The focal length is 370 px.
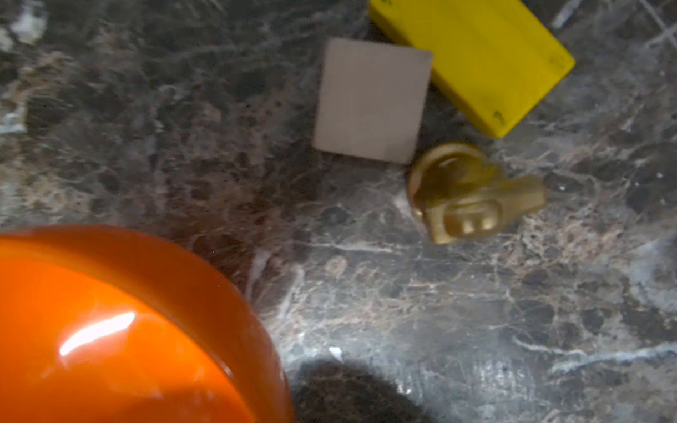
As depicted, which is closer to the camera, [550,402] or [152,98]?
[152,98]

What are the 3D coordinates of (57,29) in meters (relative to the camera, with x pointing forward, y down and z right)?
(0.134, -0.068, -0.112)

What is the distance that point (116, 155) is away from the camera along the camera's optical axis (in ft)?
0.472

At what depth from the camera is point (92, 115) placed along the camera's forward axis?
0.141 metres

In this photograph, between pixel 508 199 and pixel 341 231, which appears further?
pixel 341 231

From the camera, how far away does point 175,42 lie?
0.447 feet

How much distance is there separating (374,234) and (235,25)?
0.297 ft

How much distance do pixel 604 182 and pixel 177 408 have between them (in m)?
0.167

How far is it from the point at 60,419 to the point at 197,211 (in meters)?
0.081

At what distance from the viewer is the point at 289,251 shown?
151 mm

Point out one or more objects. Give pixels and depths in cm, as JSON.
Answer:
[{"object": "yellow block", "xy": [471, 27], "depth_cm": 12.2}, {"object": "tan block", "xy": [372, 99], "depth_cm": 11.1}]

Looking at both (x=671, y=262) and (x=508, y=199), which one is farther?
(x=671, y=262)

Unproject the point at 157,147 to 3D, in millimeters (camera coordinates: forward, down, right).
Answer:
(143, -24, -74)

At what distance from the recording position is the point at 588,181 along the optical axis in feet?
0.480

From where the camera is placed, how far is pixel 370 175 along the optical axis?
0.146m

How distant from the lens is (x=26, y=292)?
0.092 metres

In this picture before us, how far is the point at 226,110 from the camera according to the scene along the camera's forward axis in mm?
141

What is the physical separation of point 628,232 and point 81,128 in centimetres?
21.2
